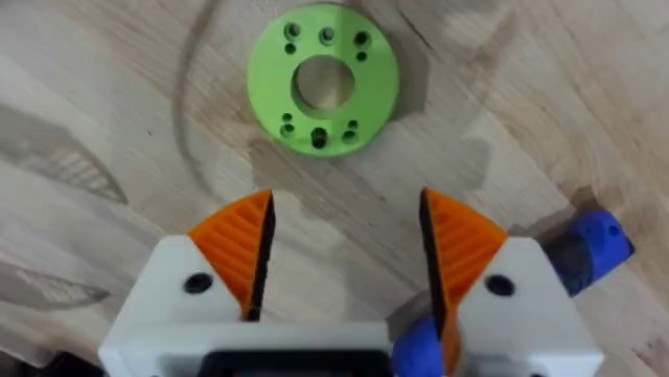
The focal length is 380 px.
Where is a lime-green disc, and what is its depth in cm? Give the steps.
Position in the image: (321, 29)
Endpoints: (248, 80), (398, 80)
Apparent span = 398 - 248 = 150 px
Physical span ≈ 8.6 cm
Distance from the camera = focal length × physical span / apparent span = 380 × 8.6 / 150 = 21.8 cm
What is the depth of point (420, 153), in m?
0.26
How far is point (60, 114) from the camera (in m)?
0.25
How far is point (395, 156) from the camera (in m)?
0.26
